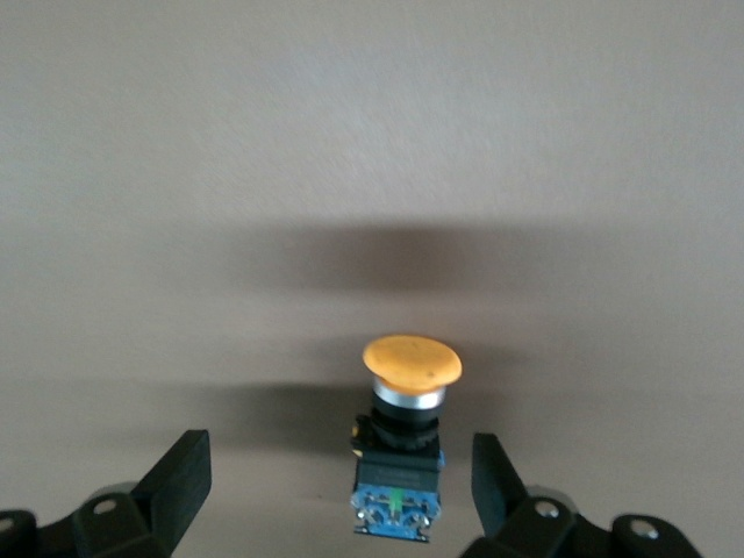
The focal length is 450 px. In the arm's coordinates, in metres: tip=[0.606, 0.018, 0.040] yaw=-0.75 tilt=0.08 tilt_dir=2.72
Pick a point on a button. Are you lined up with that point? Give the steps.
Button: pixel (403, 446)
Spot straight below the gripper: (357, 398)
Gap right in the image ≈ 0.021 m
Gap up in the image ≈ -0.009 m
Image right, in the arm's axes = (cos(yaw), sin(yaw)) = (cos(-0.75), sin(-0.75)) = (0.732, -0.682)
Image up, in the arm's axes = (-sin(yaw), cos(yaw)) = (0.682, 0.732)
Move = gap right * image right + gap up * image up = 0.021 * (0.732, -0.682) + (-0.009) * (0.682, 0.732) = (0.009, -0.021) m
New position = tip + move = (0.606, 0.018) + (0.009, -0.021) = (0.615, -0.003) m
Distance to move = sqrt(0.009^2 + (-0.021)^2) = 0.023 m
Lined up (within 0.02 m)? 0.023 >= 0.02, so no
